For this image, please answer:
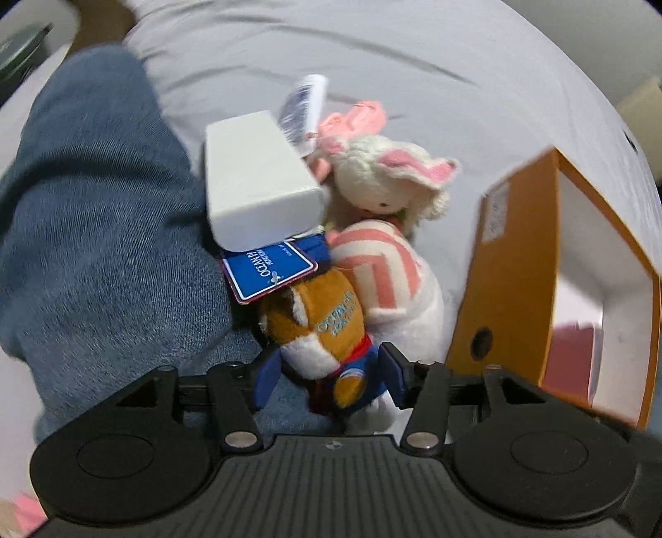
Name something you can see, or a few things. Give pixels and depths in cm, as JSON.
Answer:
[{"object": "orange box", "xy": [513, 265], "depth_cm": 22.9}]

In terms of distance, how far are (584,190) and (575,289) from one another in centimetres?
16.0

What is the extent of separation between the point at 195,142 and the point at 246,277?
0.169 metres

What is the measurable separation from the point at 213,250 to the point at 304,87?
0.206 metres

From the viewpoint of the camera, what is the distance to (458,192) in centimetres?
29.8

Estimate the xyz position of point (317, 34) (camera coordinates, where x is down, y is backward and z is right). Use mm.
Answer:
(-301, -304, -22)

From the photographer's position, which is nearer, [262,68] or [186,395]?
[186,395]

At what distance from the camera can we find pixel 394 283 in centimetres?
17.3

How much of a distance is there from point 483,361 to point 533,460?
0.194 m

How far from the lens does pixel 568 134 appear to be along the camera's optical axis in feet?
1.458

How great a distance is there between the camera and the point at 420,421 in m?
0.066

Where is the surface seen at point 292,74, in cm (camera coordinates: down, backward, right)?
(-21.0, -27.7, -4.5)

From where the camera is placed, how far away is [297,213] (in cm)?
14.6

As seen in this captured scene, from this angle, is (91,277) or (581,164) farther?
(581,164)

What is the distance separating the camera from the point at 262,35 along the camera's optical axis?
0.281 metres

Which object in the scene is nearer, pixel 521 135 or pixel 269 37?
pixel 269 37

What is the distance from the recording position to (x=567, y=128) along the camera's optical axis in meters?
0.450

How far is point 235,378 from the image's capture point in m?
0.094
